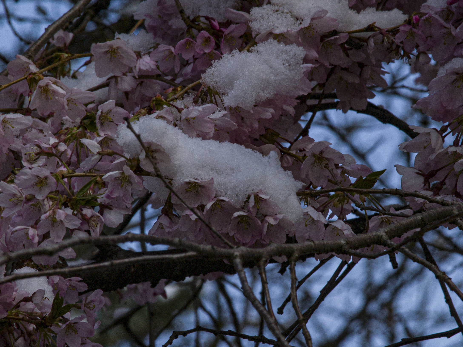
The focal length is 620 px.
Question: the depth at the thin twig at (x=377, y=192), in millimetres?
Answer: It's roughly 424 millimetres from the lens.

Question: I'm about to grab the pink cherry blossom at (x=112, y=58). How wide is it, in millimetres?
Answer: Looks like 37 millimetres.

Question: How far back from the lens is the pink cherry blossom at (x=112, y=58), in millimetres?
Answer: It's 545 millimetres away.

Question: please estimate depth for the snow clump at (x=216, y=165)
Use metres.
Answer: 0.456 metres, roughly.

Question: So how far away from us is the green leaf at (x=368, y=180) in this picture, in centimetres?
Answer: 45.7 centimetres or so.

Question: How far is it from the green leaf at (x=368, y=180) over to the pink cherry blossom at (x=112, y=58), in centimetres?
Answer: My estimate is 24.9 centimetres.

